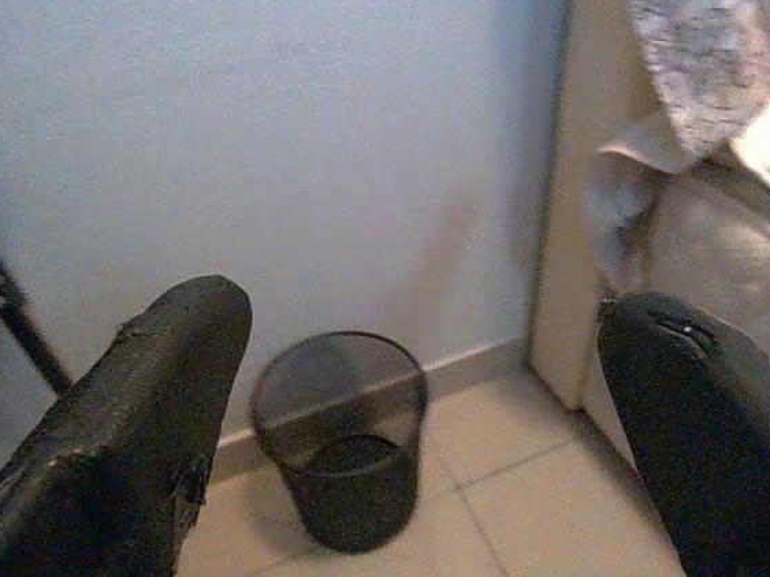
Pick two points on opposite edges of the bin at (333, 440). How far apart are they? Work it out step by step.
Physical size ≈ 32.1 cm
Edge pixels: (323, 545), (345, 331)
Size in pixels = √((345 − 323)² + (545 − 331)²) = 215 px
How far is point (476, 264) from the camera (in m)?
0.885
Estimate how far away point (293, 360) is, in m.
0.861
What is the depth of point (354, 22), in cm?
63.8
